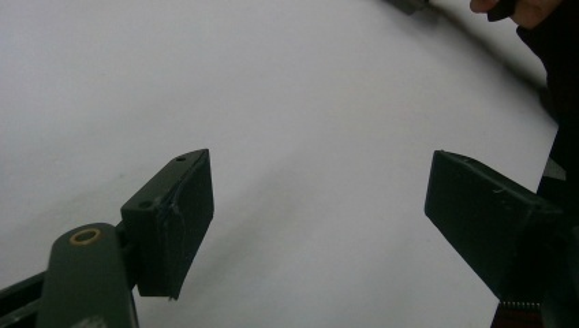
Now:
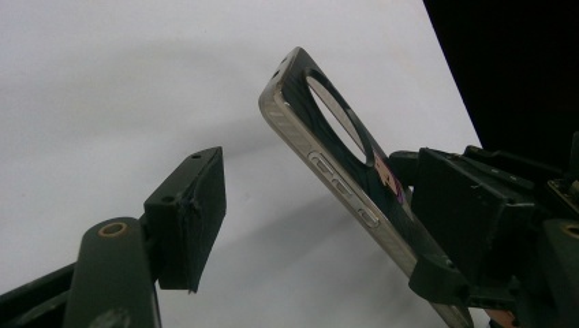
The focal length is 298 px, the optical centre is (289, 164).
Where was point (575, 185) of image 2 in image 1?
moved
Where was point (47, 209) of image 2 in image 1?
[152, 20]
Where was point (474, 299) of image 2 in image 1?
moved
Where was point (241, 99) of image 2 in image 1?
out of view
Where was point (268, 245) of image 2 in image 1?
[313, 43]
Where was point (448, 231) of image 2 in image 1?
on the gripper
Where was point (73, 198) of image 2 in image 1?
[165, 16]
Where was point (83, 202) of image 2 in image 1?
[173, 18]
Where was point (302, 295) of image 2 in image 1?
[357, 73]
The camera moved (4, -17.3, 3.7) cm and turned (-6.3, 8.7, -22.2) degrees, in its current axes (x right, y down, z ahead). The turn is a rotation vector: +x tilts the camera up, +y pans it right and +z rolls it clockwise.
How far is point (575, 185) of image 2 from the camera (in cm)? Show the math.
Match in image 1: it moved, so can't triangulate
Estimated depth ~ 16.3 cm
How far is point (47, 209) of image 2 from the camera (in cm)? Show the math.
Match in image 1: (152, 20)
Lens distortion: small
With the camera's turn undone = (152, 20) rotated by (6.3, -8.7, 22.2) degrees = (165, -93)
Shift in y = -93 - 209 = -302 px
Pixels from centre = -93 - 164 = -257 px
Depth = (focal length * move down - pixels from centre * move ahead) / shift = (298 * (-17.3) - (-257) * 3.7) / (-302) = (-5155.4 - (-950.9)) / (-302) = -4204.5 / (-302) = 13.9 cm
